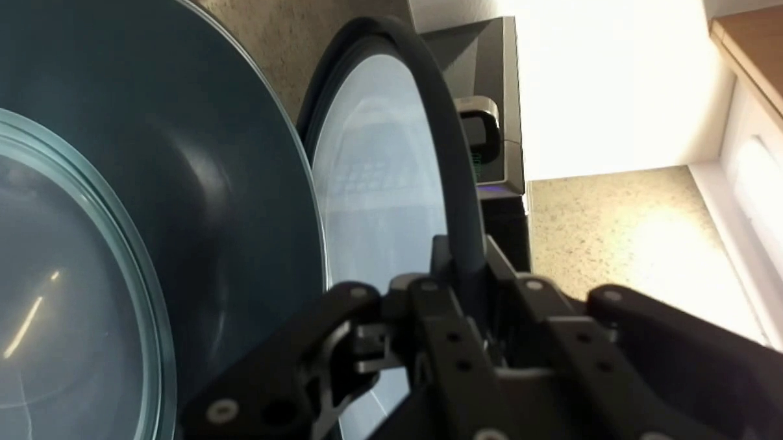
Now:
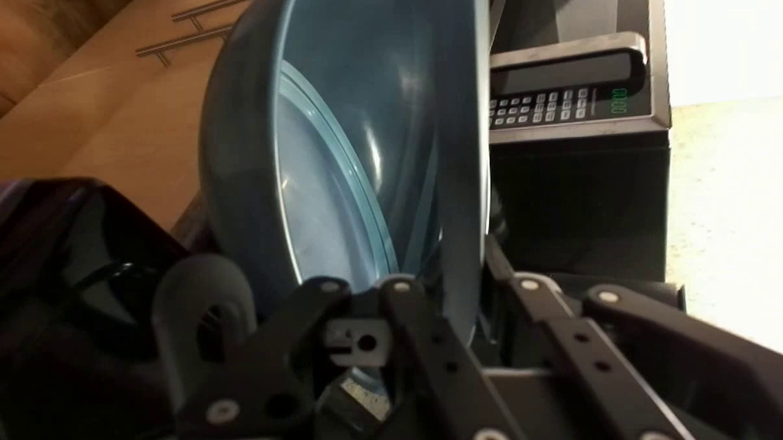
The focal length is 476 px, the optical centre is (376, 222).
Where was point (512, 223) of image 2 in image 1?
hidden
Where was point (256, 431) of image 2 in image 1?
on the gripper
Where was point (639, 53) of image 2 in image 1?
[491, 117]
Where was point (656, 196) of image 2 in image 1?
[520, 269]
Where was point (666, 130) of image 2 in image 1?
[519, 196]
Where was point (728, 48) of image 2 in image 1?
[586, 125]
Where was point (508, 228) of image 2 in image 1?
hidden
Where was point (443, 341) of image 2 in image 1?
on the gripper
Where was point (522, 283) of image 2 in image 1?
on the gripper
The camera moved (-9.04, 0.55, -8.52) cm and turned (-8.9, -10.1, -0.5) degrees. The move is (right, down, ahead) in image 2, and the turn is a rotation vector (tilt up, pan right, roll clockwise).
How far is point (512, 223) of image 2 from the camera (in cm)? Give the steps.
In image 1: hidden, so can't triangulate
Depth ≈ 74.0 cm
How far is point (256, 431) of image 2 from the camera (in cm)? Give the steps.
In image 1: it moves with the camera, so can't triangulate
Depth ≈ 8.3 cm
